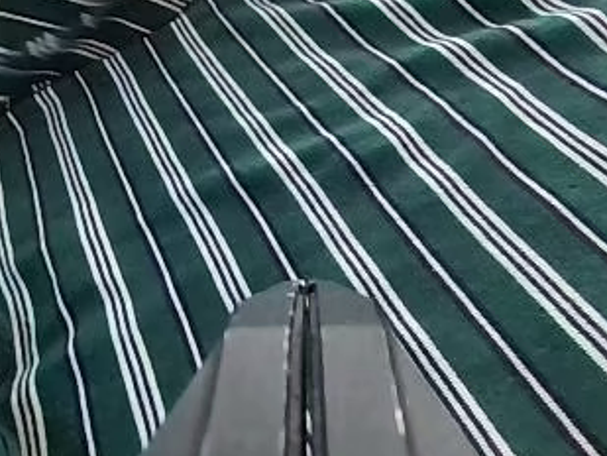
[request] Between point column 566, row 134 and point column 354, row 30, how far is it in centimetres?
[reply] 11 cm or so.
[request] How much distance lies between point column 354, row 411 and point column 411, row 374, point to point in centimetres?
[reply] roughly 1 cm
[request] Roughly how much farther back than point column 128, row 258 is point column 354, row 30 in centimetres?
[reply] Roughly 5 cm.
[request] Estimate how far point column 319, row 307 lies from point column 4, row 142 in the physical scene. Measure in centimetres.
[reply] Roughly 28 cm.
